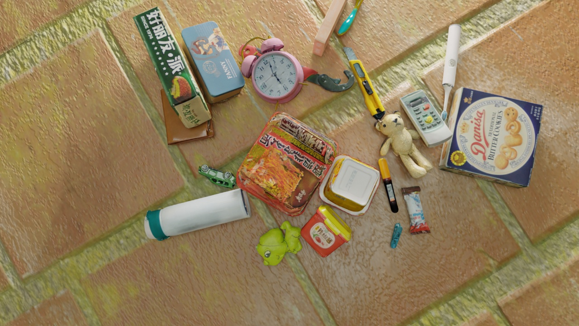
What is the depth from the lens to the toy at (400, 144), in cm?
89.1
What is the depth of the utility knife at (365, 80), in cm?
93.6
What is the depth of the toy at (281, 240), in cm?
89.6
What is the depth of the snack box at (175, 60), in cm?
88.2
